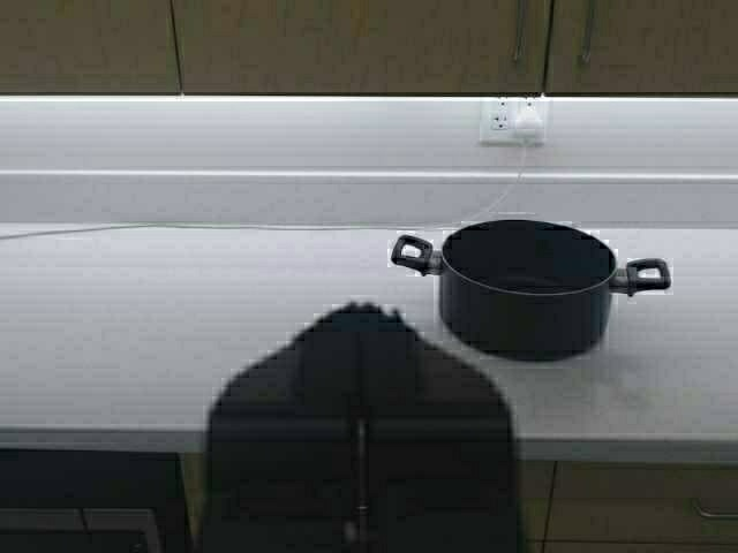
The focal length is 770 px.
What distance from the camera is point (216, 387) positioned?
83.8 centimetres

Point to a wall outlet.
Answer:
[513,121]
